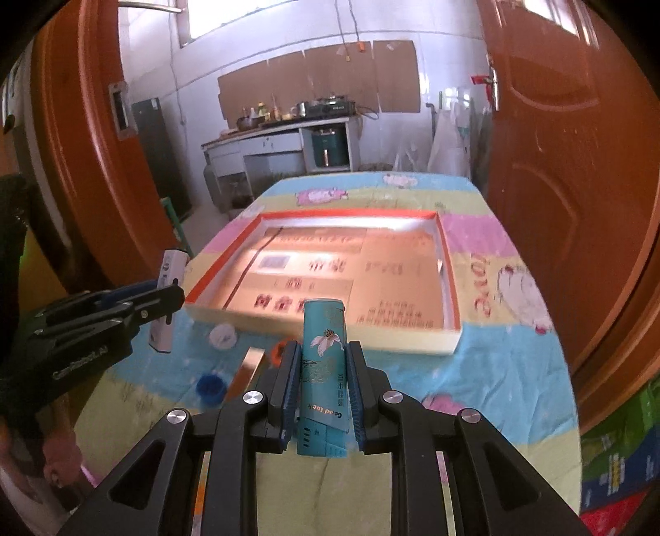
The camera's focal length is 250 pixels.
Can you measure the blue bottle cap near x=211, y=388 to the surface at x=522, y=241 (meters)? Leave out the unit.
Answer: 0.894
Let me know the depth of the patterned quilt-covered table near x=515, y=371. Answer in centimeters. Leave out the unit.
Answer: 17.6
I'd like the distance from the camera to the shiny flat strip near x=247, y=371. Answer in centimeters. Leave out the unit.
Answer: 21.0
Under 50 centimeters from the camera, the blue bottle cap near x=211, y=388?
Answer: yes
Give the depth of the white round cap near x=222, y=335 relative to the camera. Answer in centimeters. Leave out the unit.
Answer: 25.5
